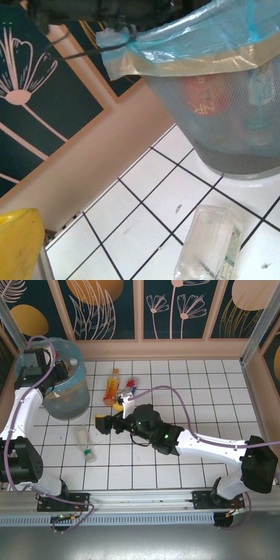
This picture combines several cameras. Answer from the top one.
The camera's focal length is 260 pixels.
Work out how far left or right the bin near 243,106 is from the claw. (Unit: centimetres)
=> Right 9.1 centimetres.
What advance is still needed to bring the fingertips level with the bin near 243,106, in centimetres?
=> 21.7 centimetres.
